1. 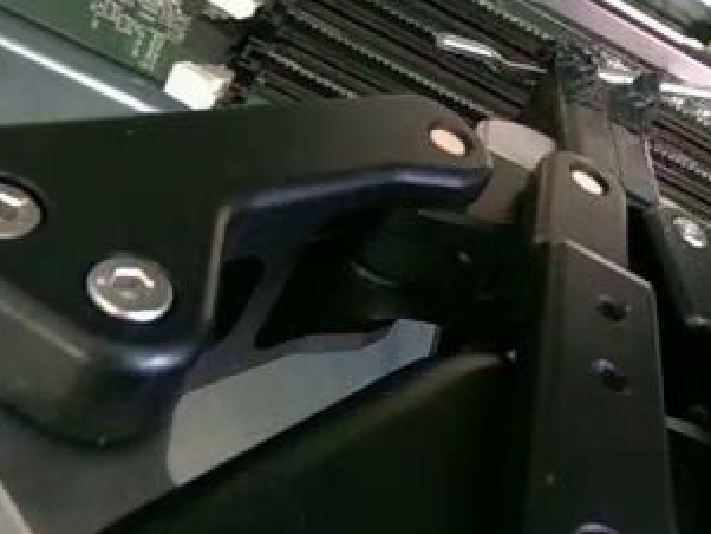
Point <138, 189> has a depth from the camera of 85 millimetres.
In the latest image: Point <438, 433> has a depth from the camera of 79 millimetres.
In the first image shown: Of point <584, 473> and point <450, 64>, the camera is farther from point <450, 64>.
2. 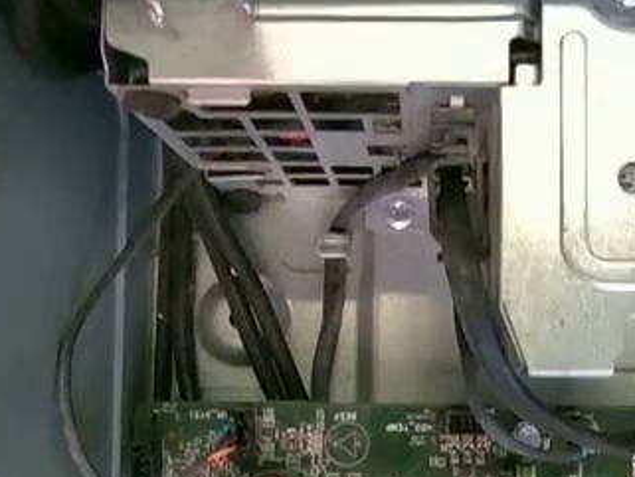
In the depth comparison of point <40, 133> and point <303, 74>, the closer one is point <303, 74>.
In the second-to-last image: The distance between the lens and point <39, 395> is 74 millimetres.
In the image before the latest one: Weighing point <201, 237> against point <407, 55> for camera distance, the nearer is point <201, 237>.
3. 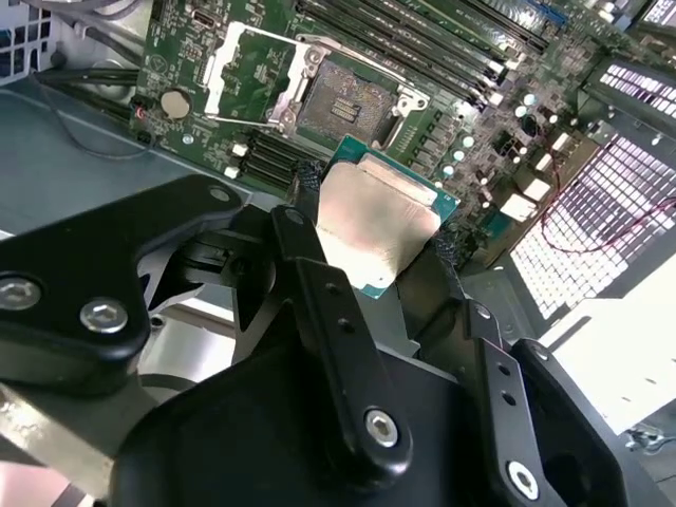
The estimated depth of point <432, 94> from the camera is 299 millimetres.
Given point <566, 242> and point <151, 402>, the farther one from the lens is point <566, 242>.
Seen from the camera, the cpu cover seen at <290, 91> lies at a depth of 293 millimetres.
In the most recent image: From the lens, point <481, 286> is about 319 millimetres away.
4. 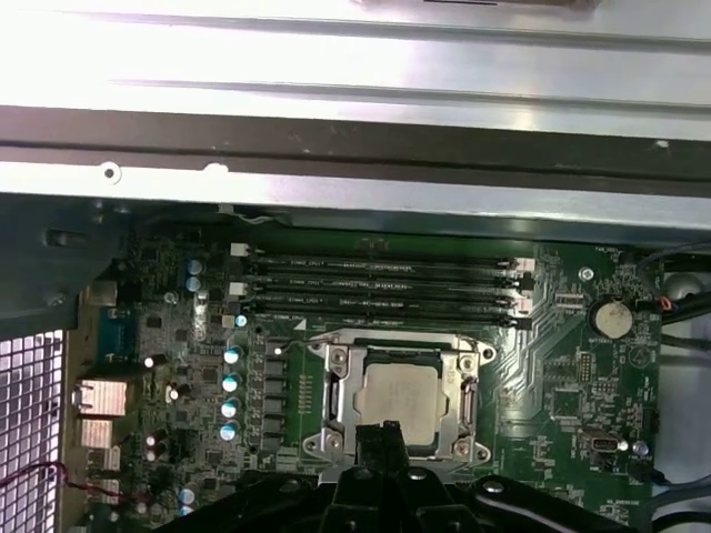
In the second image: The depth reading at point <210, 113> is 170 millimetres.
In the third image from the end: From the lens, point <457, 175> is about 164 millimetres away.
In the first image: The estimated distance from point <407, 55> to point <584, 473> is 121 millimetres.
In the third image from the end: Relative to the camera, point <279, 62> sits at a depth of 151 millimetres.
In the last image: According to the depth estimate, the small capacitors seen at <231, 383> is 233 millimetres from the camera.
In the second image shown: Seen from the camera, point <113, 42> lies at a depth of 155 millimetres.
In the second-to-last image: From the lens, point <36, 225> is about 214 millimetres away.
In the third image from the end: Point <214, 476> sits 219 millimetres from the camera.
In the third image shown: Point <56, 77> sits 297 millimetres from the camera.
